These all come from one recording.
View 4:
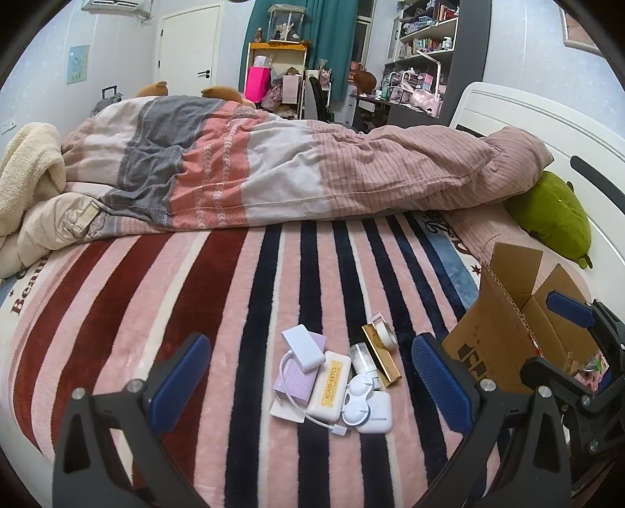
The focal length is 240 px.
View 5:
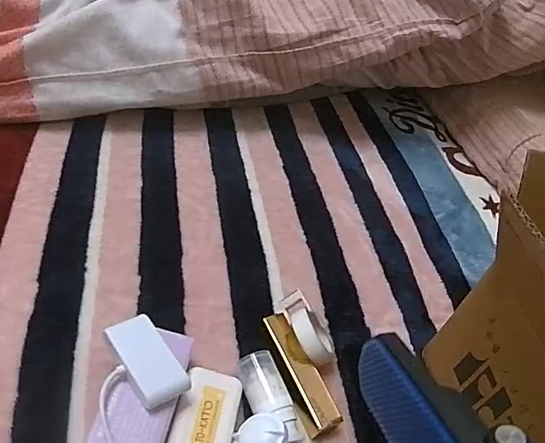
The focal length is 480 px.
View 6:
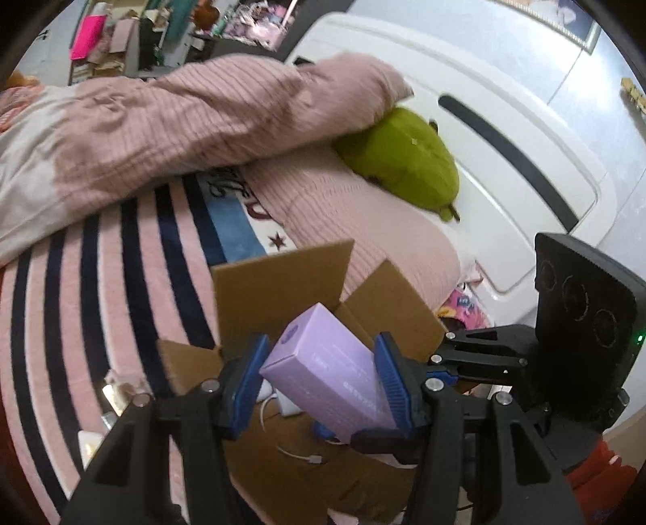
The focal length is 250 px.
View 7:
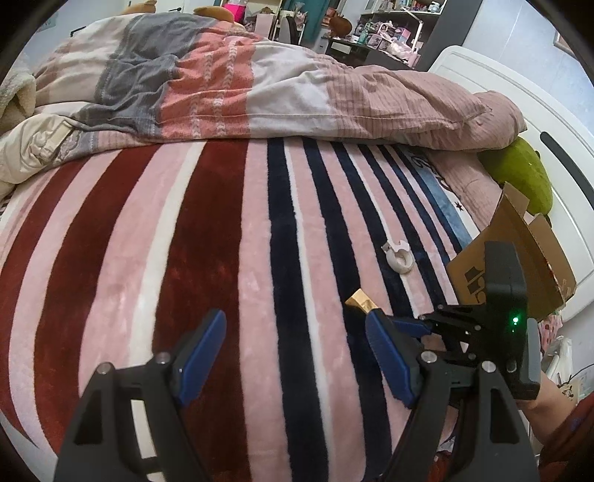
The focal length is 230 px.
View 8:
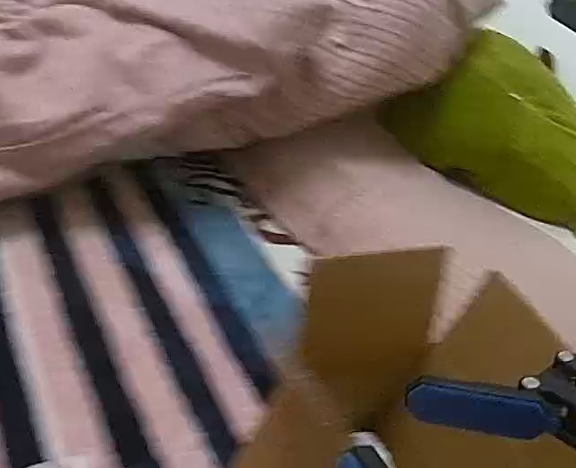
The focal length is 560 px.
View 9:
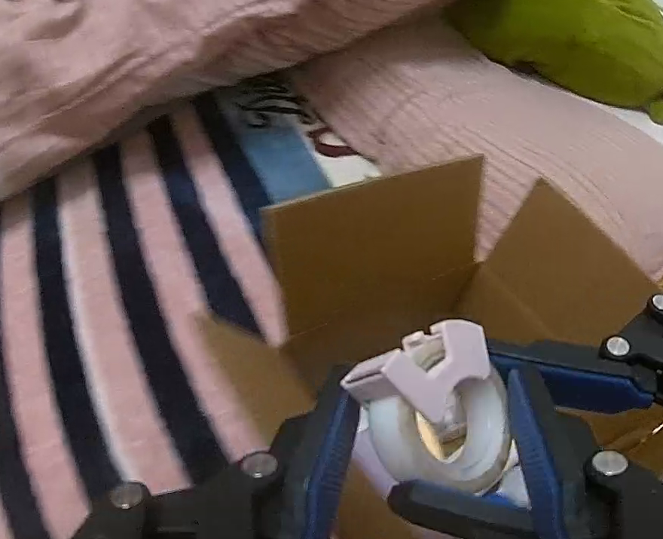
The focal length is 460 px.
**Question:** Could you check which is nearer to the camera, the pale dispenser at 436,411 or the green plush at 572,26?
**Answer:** pale dispenser

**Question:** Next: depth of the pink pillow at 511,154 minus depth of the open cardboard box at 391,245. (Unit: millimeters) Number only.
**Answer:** 174

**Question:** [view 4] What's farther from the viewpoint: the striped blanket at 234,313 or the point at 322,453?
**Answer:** striped blanket at 234,313

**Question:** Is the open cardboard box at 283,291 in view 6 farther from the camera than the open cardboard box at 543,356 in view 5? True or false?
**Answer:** false

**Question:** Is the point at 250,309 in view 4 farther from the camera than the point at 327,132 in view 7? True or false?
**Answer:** false

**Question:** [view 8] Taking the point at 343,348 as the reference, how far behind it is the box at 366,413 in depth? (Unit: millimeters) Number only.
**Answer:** 69

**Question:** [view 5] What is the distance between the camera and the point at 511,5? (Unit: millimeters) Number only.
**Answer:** 521

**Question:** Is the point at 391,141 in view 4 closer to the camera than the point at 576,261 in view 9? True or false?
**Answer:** false

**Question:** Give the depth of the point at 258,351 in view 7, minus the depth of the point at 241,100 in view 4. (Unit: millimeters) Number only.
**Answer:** -418

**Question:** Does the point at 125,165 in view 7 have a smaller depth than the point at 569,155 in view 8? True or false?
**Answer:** true

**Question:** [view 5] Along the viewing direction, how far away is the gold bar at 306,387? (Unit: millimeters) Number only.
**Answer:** 283

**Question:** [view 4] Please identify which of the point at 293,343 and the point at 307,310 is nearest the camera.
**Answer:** point at 293,343

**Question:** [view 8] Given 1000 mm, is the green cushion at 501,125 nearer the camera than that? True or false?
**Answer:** true

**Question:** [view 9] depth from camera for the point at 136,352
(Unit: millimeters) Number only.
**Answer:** 310

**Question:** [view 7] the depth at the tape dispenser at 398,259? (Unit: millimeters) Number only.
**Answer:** 273

